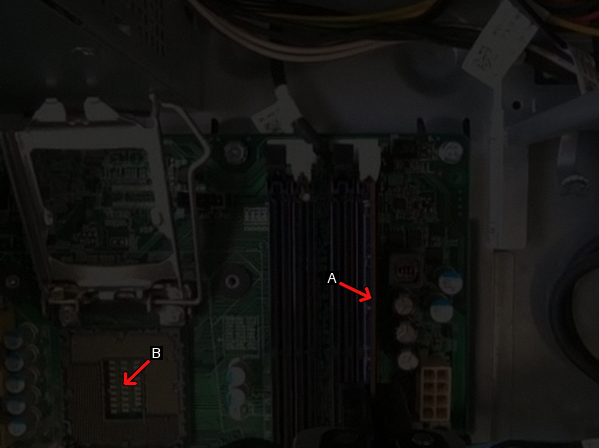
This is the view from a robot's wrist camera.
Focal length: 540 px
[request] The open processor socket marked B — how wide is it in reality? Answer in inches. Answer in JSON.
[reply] {"result_in": 1.6}
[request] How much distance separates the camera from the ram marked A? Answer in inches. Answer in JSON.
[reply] {"result_in": 6.6}
